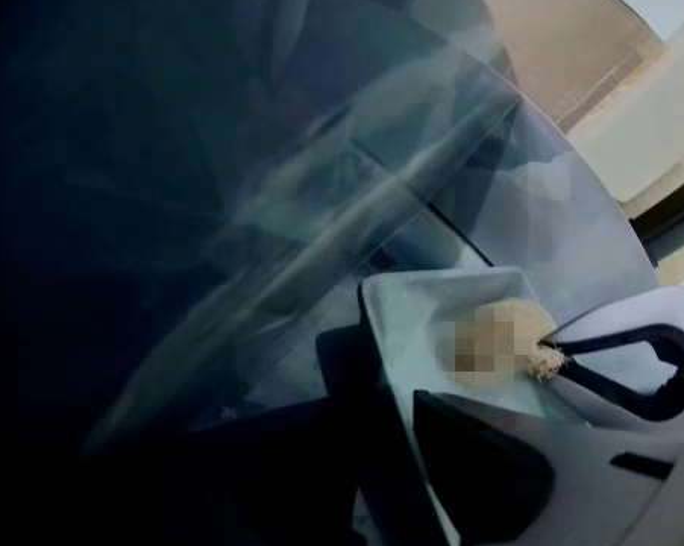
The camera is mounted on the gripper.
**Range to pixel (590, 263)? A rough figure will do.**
Approximately 13 cm

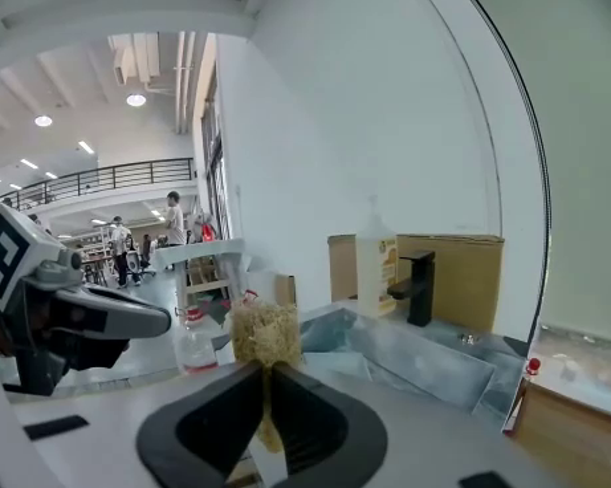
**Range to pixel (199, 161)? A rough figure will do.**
Approximately 473 cm

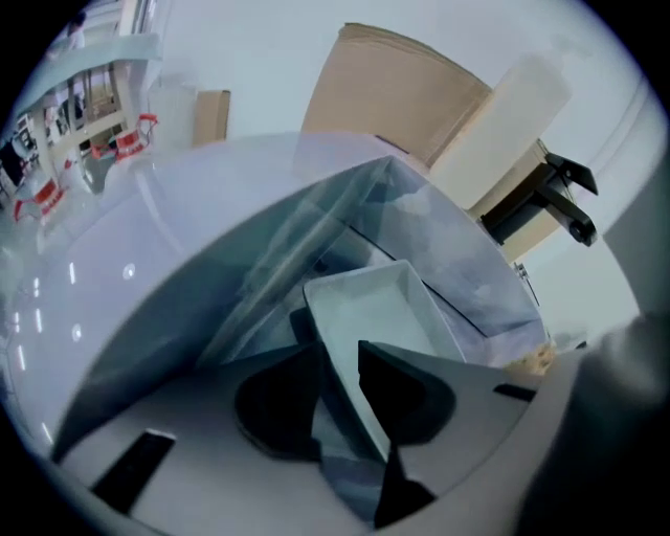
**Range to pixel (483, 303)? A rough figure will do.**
Approximately 23 cm

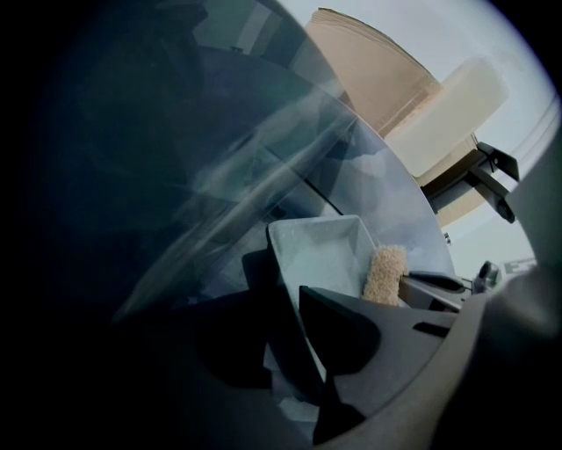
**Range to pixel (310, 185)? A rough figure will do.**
Approximately 23 cm

